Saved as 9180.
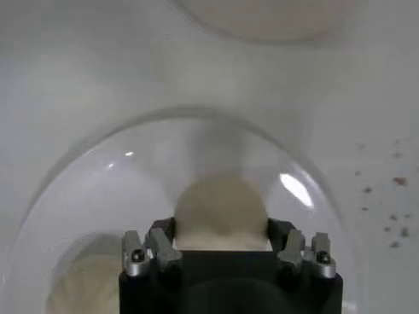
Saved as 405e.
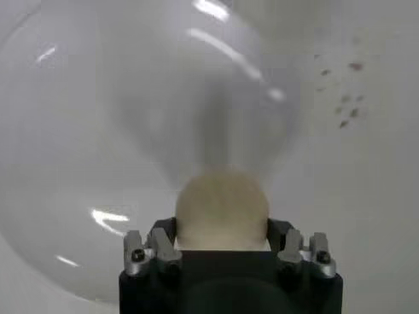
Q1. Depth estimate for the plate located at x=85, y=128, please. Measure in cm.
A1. 28.6 centimetres

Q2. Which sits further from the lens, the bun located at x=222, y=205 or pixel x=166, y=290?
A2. the bun located at x=222, y=205

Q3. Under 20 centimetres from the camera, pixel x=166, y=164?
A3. nope

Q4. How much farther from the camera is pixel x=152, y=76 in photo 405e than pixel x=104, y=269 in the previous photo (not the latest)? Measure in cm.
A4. 5.1 centimetres

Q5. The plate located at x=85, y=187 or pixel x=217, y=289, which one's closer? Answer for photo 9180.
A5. pixel x=217, y=289

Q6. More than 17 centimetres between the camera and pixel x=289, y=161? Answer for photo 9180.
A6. yep

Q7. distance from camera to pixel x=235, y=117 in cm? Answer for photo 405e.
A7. 31.0 centimetres

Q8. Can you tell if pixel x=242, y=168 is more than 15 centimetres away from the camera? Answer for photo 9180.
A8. yep

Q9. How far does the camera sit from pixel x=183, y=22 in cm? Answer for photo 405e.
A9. 29.1 centimetres

